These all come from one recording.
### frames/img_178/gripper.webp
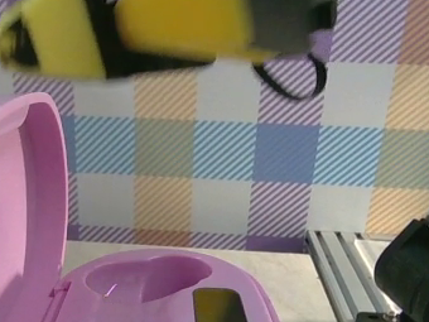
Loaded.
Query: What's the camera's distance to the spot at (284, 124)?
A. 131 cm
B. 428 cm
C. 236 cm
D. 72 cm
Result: D
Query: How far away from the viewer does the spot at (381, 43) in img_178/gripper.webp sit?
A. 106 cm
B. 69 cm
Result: B
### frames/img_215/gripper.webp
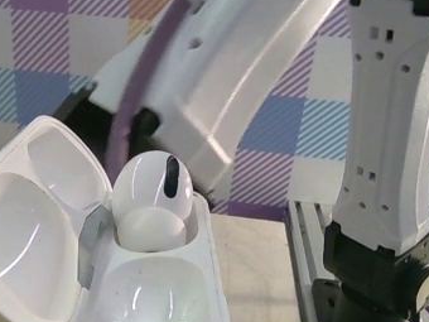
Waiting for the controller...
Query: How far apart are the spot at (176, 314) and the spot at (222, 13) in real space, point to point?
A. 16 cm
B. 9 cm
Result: A
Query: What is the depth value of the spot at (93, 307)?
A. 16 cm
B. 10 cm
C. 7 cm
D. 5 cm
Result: C
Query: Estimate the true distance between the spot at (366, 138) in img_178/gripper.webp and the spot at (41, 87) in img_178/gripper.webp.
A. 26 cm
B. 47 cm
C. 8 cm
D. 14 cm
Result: B
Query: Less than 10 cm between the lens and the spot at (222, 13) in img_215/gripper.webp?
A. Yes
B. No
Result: B
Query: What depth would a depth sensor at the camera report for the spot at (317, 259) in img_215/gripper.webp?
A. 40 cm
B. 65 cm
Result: B
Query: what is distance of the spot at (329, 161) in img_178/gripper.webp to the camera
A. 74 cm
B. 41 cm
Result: A
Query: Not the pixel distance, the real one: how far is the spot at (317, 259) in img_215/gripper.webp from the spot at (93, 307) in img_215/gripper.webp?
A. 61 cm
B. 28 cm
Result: A
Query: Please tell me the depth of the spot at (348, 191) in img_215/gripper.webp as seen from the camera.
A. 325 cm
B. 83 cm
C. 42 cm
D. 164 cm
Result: C
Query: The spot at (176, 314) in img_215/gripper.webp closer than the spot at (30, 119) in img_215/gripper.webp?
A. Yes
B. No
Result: A
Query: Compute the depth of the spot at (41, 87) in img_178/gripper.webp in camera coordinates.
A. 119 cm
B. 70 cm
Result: B
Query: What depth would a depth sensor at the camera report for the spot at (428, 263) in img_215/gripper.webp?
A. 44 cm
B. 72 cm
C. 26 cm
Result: A
